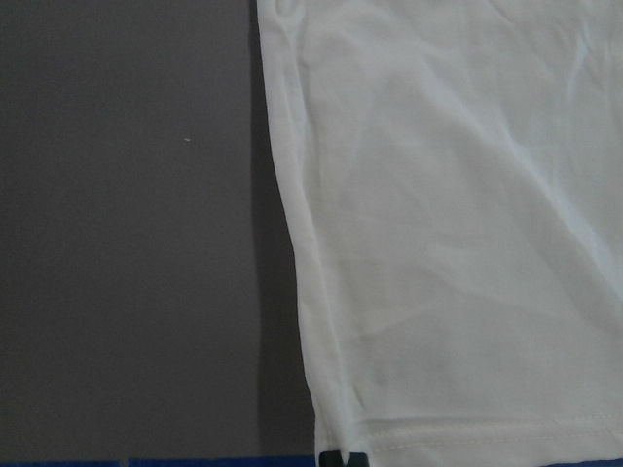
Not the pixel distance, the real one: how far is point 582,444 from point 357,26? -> ~20.8cm
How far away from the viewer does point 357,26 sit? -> ~19.6cm
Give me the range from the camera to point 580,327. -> ~20.4cm
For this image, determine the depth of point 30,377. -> ~16.4cm
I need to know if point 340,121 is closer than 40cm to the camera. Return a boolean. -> true
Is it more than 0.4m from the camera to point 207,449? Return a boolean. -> false
